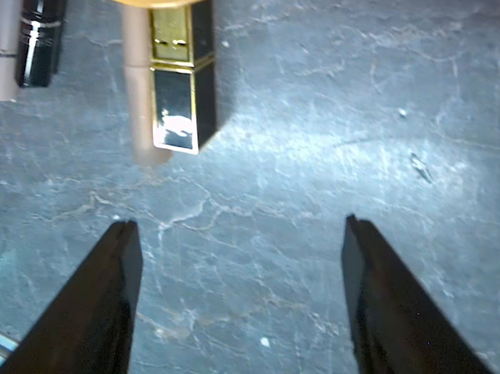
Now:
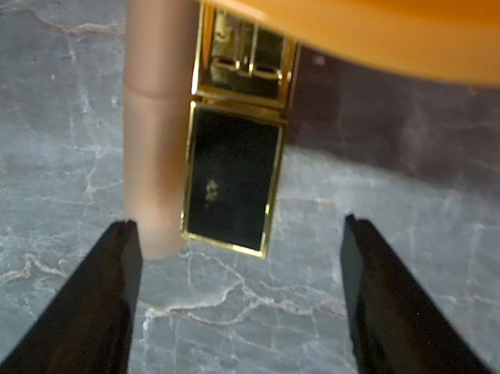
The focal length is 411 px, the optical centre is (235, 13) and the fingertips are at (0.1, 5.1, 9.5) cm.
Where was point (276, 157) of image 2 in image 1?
[192, 91]
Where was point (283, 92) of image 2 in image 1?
[188, 54]
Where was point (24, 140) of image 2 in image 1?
[86, 114]
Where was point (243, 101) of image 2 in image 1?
[173, 63]
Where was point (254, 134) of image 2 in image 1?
[180, 79]
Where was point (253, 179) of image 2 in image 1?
[183, 105]
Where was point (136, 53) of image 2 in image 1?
[127, 44]
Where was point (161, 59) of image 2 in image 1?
[138, 46]
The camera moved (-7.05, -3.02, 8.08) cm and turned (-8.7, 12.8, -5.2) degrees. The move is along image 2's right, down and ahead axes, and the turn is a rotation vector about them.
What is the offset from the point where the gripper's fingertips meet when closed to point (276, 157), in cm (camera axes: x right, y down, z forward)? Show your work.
Match in image 1: (192, 91)
Lens distortion: small
Without the rotation = (192, 91) rotated by (8.7, -12.8, 5.2) degrees = (92, 21)
Disparity in x = 92 - 276 = -184 px
Pixels from centre = 92 - 235 = -143 px
Depth = (focal length * move right - pixels from centre * move ahead) / disparity = (411 * (-7.05) - (-143) * 8.08) / (-184) = (-2897.55 - (-1155.44)) / (-184) = -1742.11 / (-184) = 9.5 cm
Right of the camera: about 0.9 cm
Down from the camera: about 3.1 cm
Offset = (right, down, depth) - fingertips = (0.9, 3.1, 9.5) - (0.1, 5.1, 9.5) = (0.8, -2.0, 0.0) cm
Would closing now pinch that exact spot? maybe
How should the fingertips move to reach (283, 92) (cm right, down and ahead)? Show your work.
Match in image 1: (188, 54)
Lens distortion: small
Without the rotation = (188, 54) rotated by (8.7, -12.8, 5.2) degrees = (90, -17)
Disparity in x = 90 - 283 = -193 px
Pixels from centre = 90 - 235 = -145 px
Depth = (focal length * move right - pixels from centre * move ahead) / disparity = (411 * (-7.05) - (-145) * 8.08) / (-193) = (-2897.55 - (-1171.6)) / (-193) = -1725.95 / (-193) = 8.9 cm
Right of the camera = (x - centre x) * depth / focal length = (283 - 235) * 8.9 / 411 = 1.0 cm
Down from the camera = (y - centre y) * depth / focal length = (92 - 13) * 8.9 / 411 = 1.7 cm
Offset = (right, down, depth) - fingertips = (1.0, 1.7, 8.9) - (0.1, 5.1, 9.5) = (0.9, -3.4, -0.6) cm
Would closing now pinch that exact spot? no
